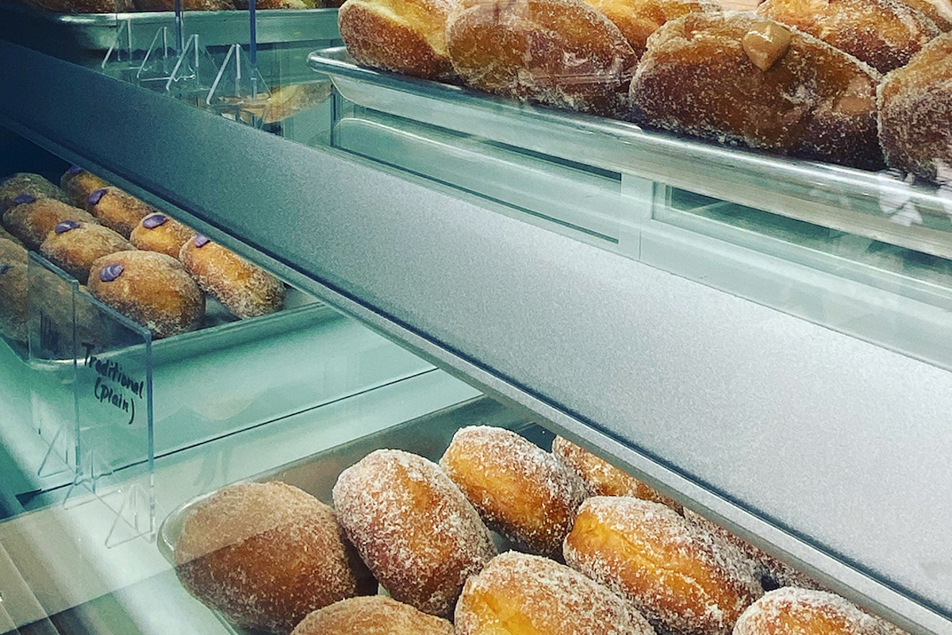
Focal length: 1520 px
1. Given 120cm, is the spot at pixel (x=531, y=498) nearer the camera than that? True or false?
true
2. Next, the distance between the spot at pixel (x=469, y=50) and the golden brown donut at (x=758, y=89).
roughly 16.0cm
3. Give the depth of the spot at pixel (x=556, y=171) relative to the camera.
roughly 68.3cm
4. In this image, which is closer: the spot at pixel (x=469, y=50) or the golden brown donut at (x=758, y=89)?
the golden brown donut at (x=758, y=89)
5. From this vantage point, how far off is the spot at pixel (x=766, y=476)?
roughly 57.3cm
6. how far is it the spot at pixel (x=531, y=498) to the spot at pixel (x=556, y=171)
roughly 27.8cm
